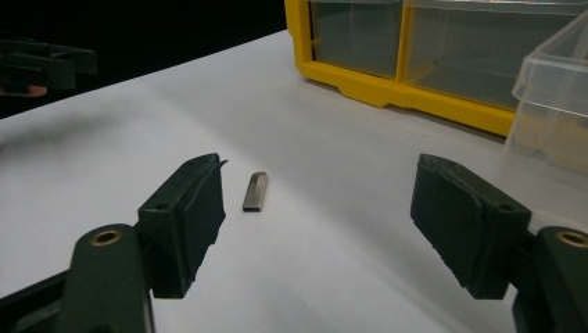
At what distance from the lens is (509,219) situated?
0.070 meters

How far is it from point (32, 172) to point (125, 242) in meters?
0.277

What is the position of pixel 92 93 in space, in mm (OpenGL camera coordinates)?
(-274, 101, -408)

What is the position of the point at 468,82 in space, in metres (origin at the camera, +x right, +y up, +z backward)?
(0.135, 0.065, -0.231)

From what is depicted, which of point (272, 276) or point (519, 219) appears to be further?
point (272, 276)

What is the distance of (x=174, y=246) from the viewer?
0.071m

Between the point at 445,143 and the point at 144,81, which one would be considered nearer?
the point at 445,143

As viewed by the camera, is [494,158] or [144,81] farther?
[144,81]

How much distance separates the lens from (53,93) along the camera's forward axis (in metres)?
0.396

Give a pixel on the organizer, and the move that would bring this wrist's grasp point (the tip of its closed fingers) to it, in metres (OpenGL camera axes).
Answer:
(416, 63), offset (0.097, 0.097, -0.143)

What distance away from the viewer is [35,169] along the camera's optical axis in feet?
0.878

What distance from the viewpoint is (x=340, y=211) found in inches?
7.54

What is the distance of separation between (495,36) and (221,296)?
0.239 metres

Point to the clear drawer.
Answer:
(554, 104)

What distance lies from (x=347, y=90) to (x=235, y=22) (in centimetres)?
40.8

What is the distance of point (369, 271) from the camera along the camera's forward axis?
156mm

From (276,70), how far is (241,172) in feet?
0.742

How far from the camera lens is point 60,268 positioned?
0.581 ft

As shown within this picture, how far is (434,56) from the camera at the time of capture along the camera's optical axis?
0.791 ft
